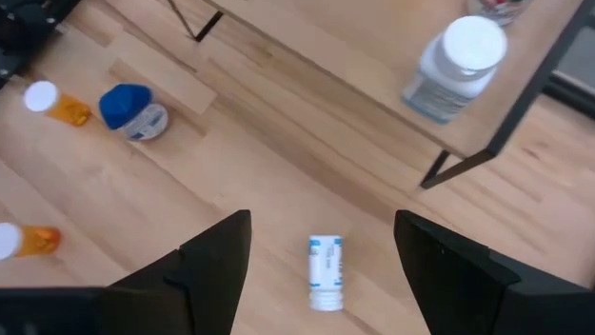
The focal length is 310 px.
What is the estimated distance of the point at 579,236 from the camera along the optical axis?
0.38 m

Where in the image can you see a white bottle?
(326, 272)

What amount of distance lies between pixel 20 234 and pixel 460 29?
0.51 meters

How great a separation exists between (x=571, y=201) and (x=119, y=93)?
0.57m

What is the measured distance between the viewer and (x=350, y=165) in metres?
0.42

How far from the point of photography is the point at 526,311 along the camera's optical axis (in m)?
0.05

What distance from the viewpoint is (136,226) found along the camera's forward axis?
0.43 meters

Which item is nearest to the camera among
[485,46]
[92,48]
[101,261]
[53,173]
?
[485,46]

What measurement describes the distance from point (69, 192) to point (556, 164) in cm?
67.0

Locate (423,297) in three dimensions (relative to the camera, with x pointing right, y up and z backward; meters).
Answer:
(0.036, -0.037, -0.088)

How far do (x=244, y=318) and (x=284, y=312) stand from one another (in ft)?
0.17

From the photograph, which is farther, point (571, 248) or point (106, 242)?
point (106, 242)

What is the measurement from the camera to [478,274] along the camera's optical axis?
6.5 cm

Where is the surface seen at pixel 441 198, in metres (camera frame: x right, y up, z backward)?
(0.186, -0.040, -0.401)

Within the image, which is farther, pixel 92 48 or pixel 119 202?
pixel 92 48

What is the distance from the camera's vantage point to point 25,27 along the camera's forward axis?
1.574 ft

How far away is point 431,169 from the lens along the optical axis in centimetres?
41.0

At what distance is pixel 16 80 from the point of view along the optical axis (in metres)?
0.49
